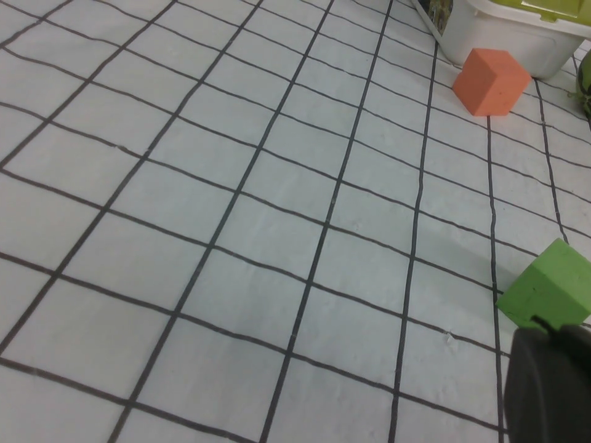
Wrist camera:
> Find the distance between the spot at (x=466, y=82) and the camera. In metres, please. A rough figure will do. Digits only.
0.42
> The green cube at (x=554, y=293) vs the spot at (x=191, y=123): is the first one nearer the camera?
Yes.
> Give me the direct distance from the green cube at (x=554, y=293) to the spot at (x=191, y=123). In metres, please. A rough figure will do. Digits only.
0.21
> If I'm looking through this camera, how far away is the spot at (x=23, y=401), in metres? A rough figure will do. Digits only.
0.19
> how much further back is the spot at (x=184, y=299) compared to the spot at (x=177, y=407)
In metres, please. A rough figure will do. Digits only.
0.03
